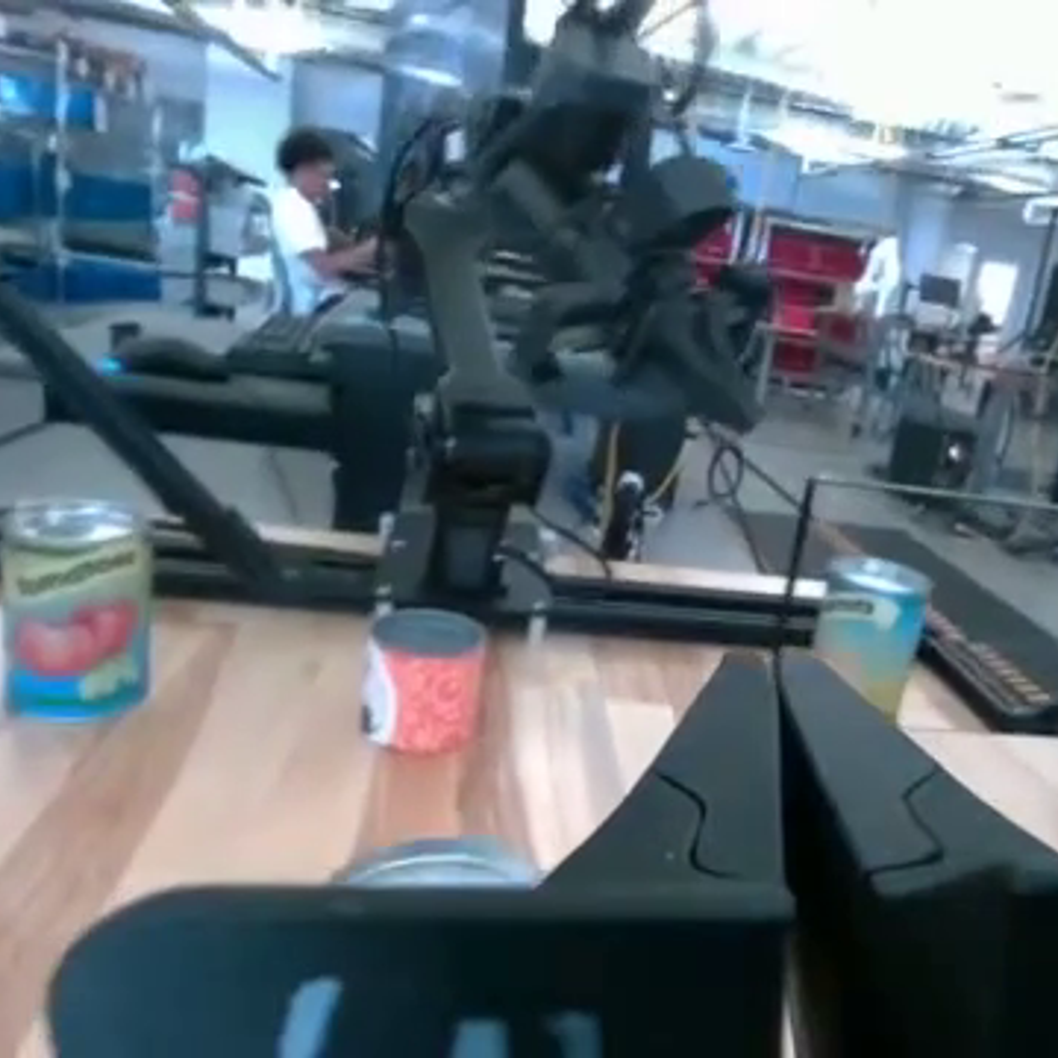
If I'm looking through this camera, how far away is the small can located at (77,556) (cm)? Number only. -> 46.6
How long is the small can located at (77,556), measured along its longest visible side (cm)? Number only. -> 11.3
